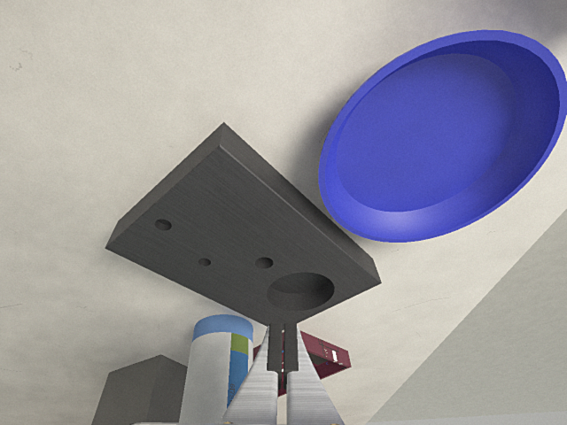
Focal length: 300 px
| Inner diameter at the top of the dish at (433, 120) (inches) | 3.9 inches |
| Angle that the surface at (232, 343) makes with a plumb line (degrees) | 0 deg |
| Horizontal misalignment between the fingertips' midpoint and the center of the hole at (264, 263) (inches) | 0.6 inches |
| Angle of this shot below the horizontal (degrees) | 48 deg |
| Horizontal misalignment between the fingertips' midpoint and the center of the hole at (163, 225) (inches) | 2.8 inches |
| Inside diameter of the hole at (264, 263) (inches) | 0.4 inches |
